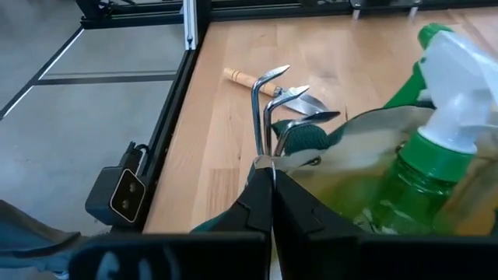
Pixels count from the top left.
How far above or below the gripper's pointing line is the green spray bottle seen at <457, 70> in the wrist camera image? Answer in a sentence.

The TCP, moving up or down in the tool frame to center on the green spray bottle seen at <457, 70>, needs to go 1.6 in up.

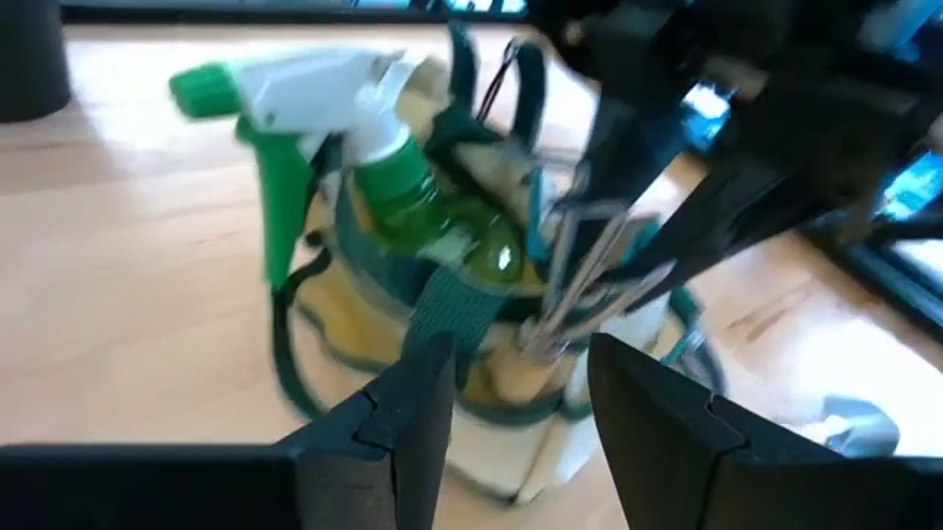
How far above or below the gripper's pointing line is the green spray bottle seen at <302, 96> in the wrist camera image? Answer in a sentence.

The TCP, moving up or down in the tool frame to center on the green spray bottle seen at <302, 96>, needs to go 2.2 in up.

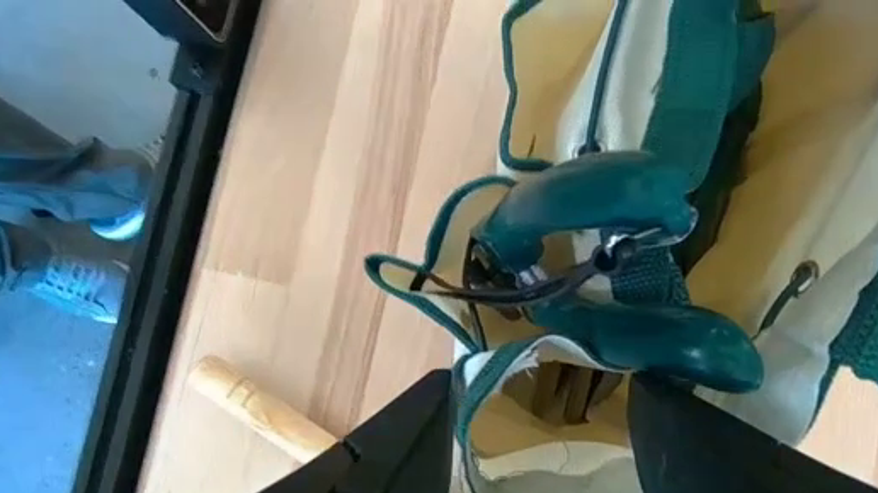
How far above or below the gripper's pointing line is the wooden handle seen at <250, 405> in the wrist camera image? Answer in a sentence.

The TCP, moving up or down in the tool frame to center on the wooden handle seen at <250, 405>, needs to go 2.7 in down.

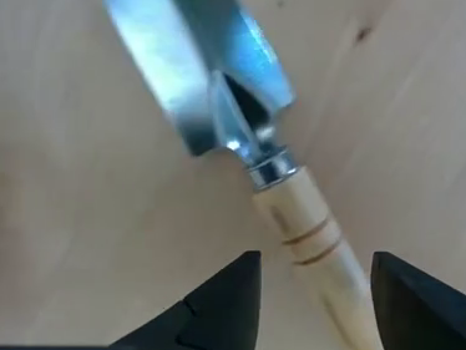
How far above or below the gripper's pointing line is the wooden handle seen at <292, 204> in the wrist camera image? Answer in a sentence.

The TCP, moving up or down in the tool frame to center on the wooden handle seen at <292, 204>, needs to go 0.7 in up.

